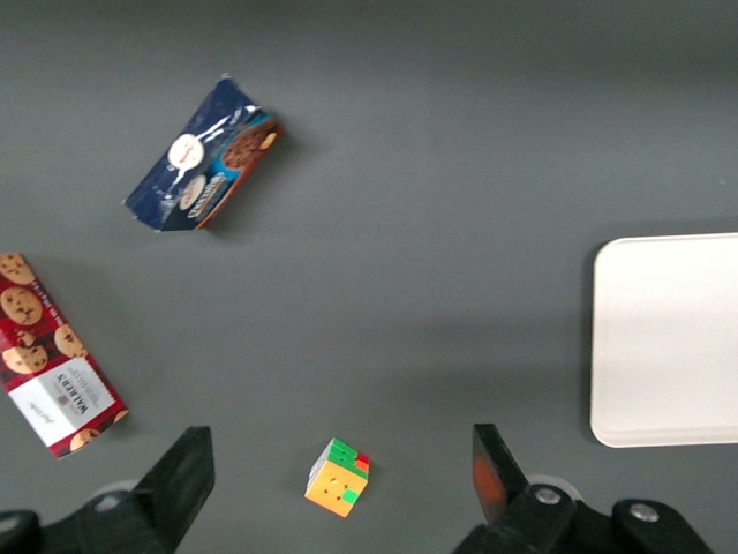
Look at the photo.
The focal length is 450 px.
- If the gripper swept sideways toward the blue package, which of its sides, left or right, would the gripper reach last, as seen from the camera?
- Left.
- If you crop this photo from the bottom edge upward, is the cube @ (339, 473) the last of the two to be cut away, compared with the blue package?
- No.
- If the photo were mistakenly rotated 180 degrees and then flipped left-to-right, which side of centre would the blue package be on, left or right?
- Left.
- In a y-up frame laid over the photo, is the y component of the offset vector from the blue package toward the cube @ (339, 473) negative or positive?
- Negative.
